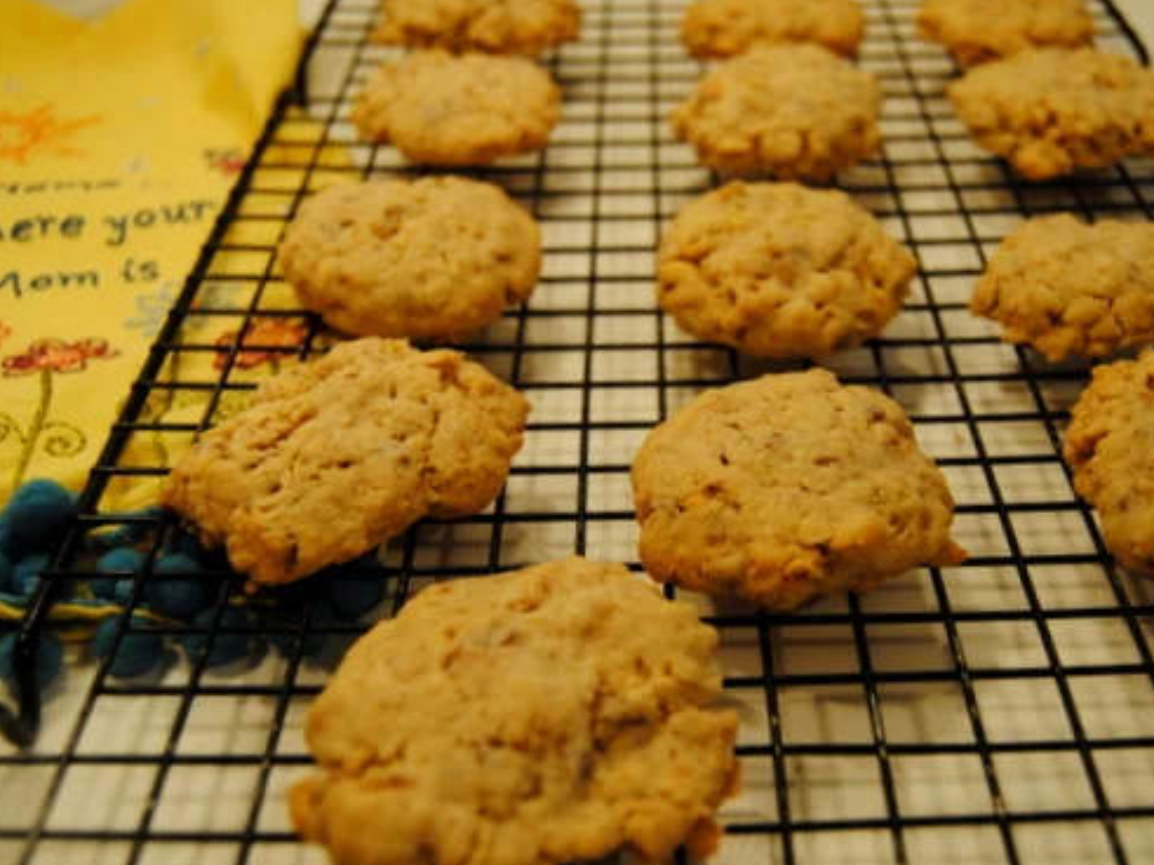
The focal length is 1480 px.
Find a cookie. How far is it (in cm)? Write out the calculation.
Position in the image: (515, 736)
Edges: (290, 802), (718, 680)
Size in pixels = √((718 - 290)² + (802 - 680)²) = 445 px
Actual size ≈ 6.8 cm
Distance from the camera = focal length · actual size / size in pixels = 1480 · 6.8 / 445 = 22.6 cm
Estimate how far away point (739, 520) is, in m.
0.256
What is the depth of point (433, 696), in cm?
22.8
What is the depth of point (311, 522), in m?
0.255
